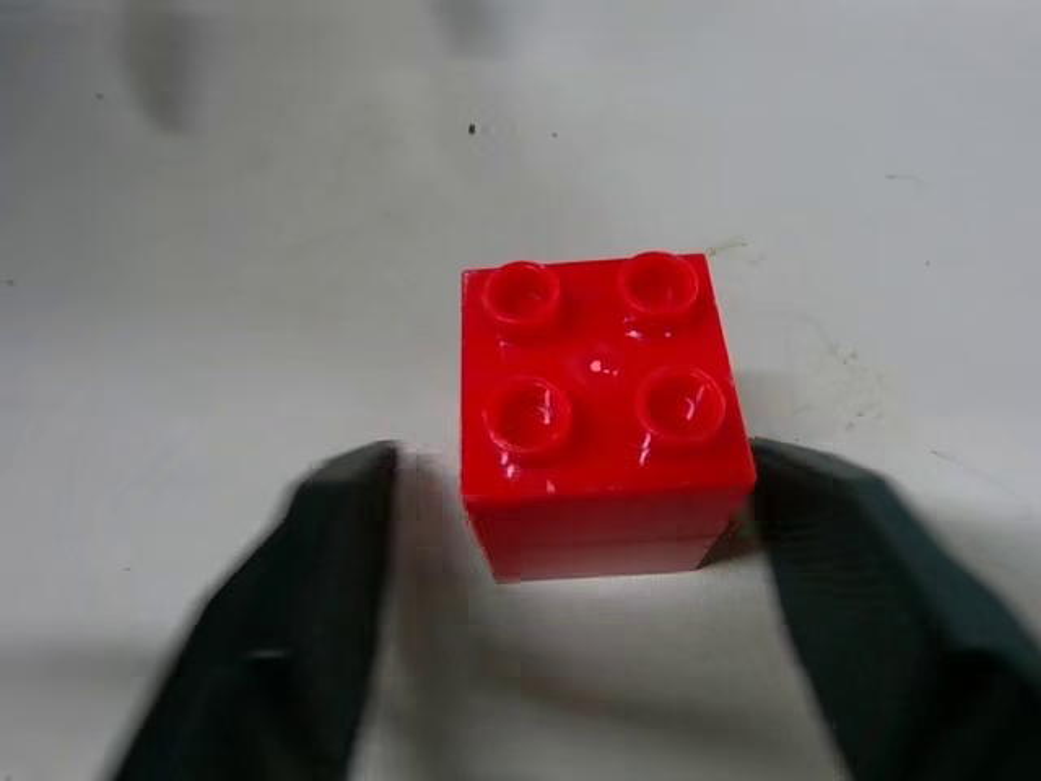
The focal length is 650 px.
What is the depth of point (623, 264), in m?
0.084
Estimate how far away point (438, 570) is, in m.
0.098
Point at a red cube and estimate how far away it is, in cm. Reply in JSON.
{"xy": [609, 464], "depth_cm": 7.5}
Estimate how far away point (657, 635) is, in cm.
9.2
